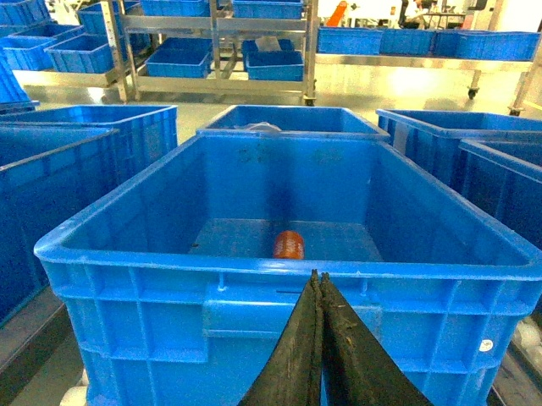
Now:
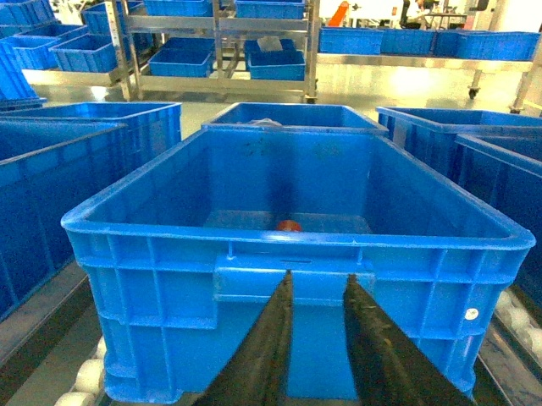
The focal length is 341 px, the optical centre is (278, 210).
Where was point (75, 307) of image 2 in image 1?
[61, 327]
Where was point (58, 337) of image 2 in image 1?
[42, 360]
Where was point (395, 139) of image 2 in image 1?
[396, 144]
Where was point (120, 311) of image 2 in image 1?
[102, 344]
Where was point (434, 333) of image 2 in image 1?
[444, 367]
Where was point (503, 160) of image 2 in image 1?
[510, 168]
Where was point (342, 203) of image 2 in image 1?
[342, 210]
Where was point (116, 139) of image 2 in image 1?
[108, 145]
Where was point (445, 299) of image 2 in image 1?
[458, 330]
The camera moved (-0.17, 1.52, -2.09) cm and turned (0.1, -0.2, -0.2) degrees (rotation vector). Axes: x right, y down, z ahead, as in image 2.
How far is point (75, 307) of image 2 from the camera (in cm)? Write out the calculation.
Same point in image 1: (61, 327)
Lens distortion: small
With the camera's turn undone = (61, 327) rotated by (-0.1, 0.2, 0.2) degrees = (62, 327)
Disparity in y = 327 − 307 = 20 px
Pixels from centre = 327 − 210 = 117 px
Depth = (focal length × move down − pixels from centre × move ahead) ÷ disparity = (341 × 1.52 − 117 × (-2.09)) ÷ 20 = (518.32 − (-244.53)) ÷ 20 = 762.85 ÷ 20 = 38.1 cm
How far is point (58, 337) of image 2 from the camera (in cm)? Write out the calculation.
Same point in image 1: (42, 360)
Lens distortion: small
With the camera's turn undone = (42, 360) rotated by (-0.1, 0.2, 0.2) degrees = (43, 360)
Disparity in y = 360 − 337 = 23 px
Pixels from centre = 360 − 210 = 150 px
Depth = (focal length × move down − pixels from centre × move ahead) ÷ disparity = (341 × 1.52 − 150 × (-2.09)) ÷ 23 = (518.32 − (-313.5)) ÷ 23 = 831.82 ÷ 23 = 36.2 cm
